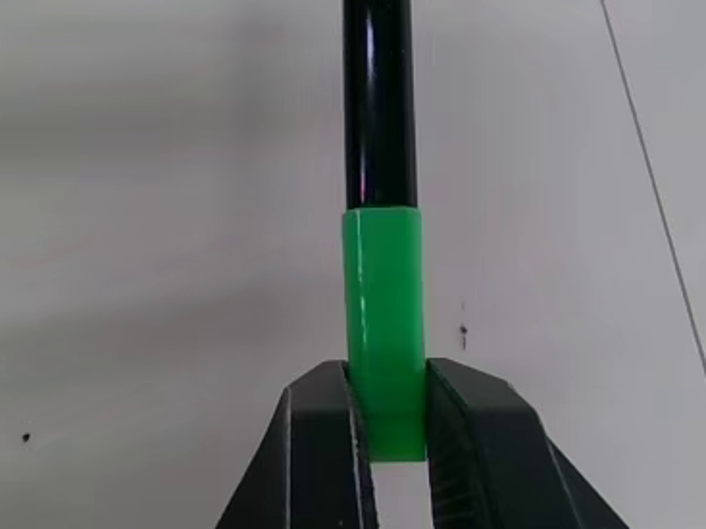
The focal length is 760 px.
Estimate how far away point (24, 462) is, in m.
0.16
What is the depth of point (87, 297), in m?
0.17
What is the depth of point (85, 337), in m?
0.17
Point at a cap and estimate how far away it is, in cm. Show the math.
Position in the image: (385, 316)
Endpoints: (381, 209), (389, 461)
Span in the image = √((389 − 381)² + (461 − 209)²) = 252 px
True span ≈ 3.2 cm
Depth = focal length × true span ÷ span in the image = 760 × 3.2 ÷ 252 = 9.7 cm
